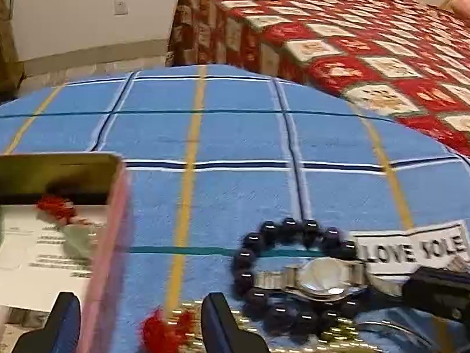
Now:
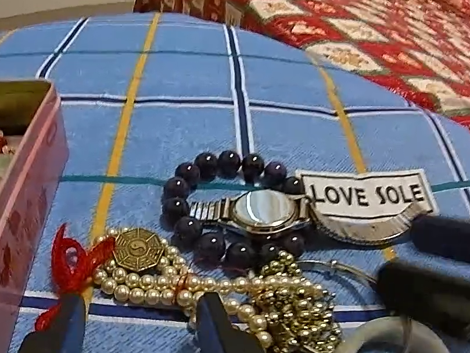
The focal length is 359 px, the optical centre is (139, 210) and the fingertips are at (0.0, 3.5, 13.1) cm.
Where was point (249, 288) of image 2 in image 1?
out of view
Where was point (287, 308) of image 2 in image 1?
out of view
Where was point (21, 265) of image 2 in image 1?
[104, 338]
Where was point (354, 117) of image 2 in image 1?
[399, 171]
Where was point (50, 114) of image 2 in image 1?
[122, 191]
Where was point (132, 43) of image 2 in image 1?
[183, 102]
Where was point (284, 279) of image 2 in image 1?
[345, 343]
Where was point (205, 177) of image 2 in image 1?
[268, 245]
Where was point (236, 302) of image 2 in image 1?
out of view
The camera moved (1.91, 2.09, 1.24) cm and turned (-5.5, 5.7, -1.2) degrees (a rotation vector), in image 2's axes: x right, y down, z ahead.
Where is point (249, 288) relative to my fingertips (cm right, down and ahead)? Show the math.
Match in image 1: out of view, so can't triangulate
Depth ≈ 13.9 cm
Right of the camera ≈ 4.5 cm
Down from the camera ≈ 3.2 cm
Offset = (right, down, depth) - fingertips = (4.5, 3.2, 13.9) - (0.0, 3.5, 13.1) = (4.5, -0.3, 0.8) cm
Between the fingers? maybe
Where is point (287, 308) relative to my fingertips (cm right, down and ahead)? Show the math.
Match in image 1: out of view, so can't triangulate
Depth ≈ 12.9 cm
Right of the camera ≈ 5.8 cm
Down from the camera ≈ 3.9 cm
Offset = (right, down, depth) - fingertips = (5.8, 3.9, 12.9) - (0.0, 3.5, 13.1) = (5.8, 0.4, -0.2) cm
Between the fingers? no
